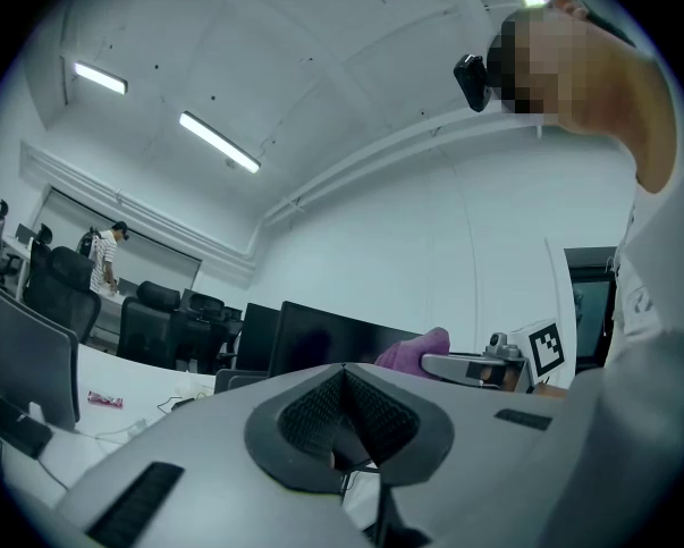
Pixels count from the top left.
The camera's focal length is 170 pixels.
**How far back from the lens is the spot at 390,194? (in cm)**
177.0 cm.

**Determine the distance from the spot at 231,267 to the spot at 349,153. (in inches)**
Looks like 115.1 in.

